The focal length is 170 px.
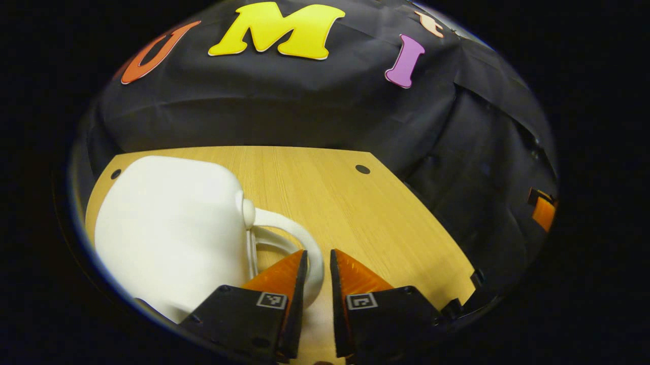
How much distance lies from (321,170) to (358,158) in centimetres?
18.5

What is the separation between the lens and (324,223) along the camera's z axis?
1.034 ft

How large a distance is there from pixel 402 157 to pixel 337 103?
49.1 cm

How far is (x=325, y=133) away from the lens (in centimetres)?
49.4

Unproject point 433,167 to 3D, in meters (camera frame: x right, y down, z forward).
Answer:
(0.610, -0.105, 0.743)

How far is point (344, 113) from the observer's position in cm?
45.5

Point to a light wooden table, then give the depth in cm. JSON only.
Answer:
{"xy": [365, 213], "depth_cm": 37.2}

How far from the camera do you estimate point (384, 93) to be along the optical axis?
0.437m

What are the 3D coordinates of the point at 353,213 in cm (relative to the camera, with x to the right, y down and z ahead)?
(6.7, 7.8, 36.1)

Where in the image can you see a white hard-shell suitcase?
[172,228]

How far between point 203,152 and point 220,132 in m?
0.096

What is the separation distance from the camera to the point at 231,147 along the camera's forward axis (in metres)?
0.418

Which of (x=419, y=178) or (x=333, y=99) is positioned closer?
(x=333, y=99)

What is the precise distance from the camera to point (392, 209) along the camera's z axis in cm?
41.0

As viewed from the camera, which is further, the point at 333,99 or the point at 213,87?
the point at 333,99

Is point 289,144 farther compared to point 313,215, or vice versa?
point 289,144

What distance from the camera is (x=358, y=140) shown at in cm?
57.0

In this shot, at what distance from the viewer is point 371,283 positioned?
79 mm

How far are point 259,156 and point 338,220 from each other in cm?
30.1
